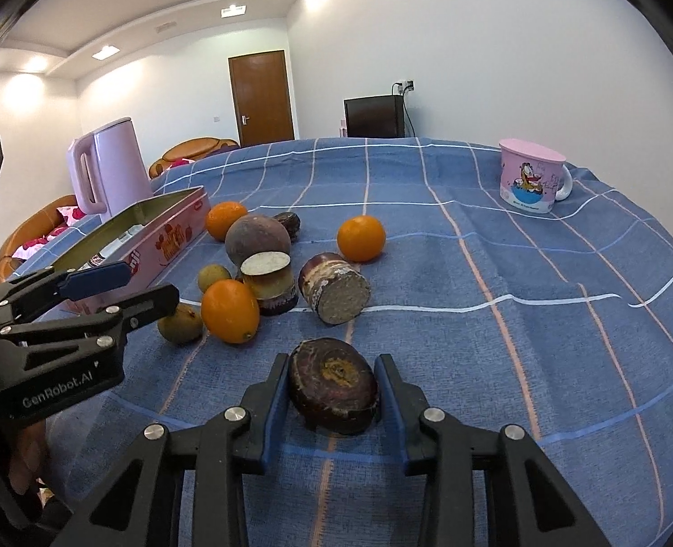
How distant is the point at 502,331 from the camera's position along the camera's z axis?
5.19 inches

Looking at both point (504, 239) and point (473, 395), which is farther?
point (504, 239)

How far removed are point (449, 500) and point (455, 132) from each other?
5.028 feet

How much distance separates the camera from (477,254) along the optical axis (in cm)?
19.9

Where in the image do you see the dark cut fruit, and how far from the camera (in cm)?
[334,385], 9.5 cm

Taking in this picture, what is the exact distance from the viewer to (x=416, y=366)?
124 mm

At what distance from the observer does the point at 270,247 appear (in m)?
0.186

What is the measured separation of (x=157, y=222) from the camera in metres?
0.226

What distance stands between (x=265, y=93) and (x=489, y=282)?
454.5cm

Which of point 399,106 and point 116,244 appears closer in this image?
point 116,244

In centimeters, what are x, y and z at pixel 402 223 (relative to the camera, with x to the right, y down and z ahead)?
(6.4, -5.0, 26.3)

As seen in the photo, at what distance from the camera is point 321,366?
10.1 cm

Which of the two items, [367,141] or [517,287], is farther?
[367,141]

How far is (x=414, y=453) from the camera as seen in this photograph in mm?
60

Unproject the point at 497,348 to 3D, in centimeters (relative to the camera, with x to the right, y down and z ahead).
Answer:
(8.5, 3.8, 12.4)

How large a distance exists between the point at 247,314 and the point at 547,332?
0.570ft

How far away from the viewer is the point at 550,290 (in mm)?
155

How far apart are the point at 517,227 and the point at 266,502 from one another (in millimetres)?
319
